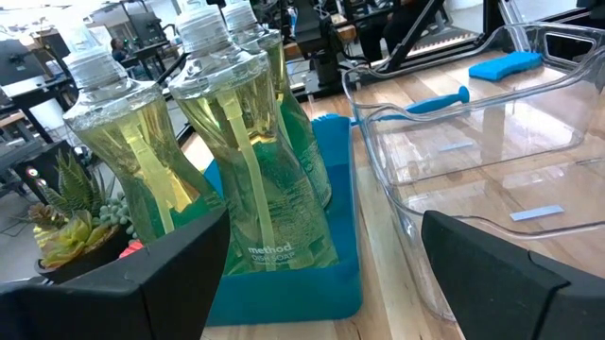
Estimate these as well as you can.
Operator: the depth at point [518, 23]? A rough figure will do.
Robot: Looks like 584 mm.
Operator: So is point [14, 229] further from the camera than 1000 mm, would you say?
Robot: Yes
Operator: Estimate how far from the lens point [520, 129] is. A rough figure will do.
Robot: It's about 355 mm away.
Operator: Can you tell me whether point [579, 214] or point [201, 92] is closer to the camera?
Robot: Point [201, 92] is closest.
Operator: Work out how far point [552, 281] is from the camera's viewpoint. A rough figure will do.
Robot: Somewhere near 61 mm.
